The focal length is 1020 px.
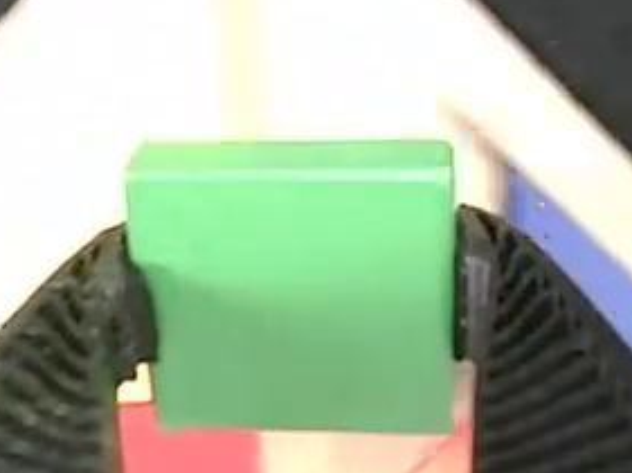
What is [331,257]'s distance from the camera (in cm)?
12.2

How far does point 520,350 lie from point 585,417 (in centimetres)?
1.2

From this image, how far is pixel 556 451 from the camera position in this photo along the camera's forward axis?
0.308 ft

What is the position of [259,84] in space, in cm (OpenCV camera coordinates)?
(-0.8, -2.2, 14.7)

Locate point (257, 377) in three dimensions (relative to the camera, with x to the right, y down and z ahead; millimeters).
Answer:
(-7, 17, 130)

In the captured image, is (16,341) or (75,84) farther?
(75,84)

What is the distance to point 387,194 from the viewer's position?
118 millimetres

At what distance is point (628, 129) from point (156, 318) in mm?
76

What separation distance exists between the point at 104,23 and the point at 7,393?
0.202 ft

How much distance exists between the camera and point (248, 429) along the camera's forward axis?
0.133 m

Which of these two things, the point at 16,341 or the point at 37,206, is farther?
the point at 37,206

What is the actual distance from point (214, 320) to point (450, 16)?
0.055 meters

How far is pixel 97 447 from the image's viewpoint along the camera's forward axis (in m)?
0.096

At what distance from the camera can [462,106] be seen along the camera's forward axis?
0.486 feet

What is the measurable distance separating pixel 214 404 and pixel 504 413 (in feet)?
0.148

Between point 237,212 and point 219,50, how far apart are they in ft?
0.112

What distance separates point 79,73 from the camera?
5.76 inches

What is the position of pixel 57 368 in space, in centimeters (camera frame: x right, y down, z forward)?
(-2.6, 1.3, 10.5)

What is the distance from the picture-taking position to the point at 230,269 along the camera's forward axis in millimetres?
124

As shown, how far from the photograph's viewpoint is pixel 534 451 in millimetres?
94
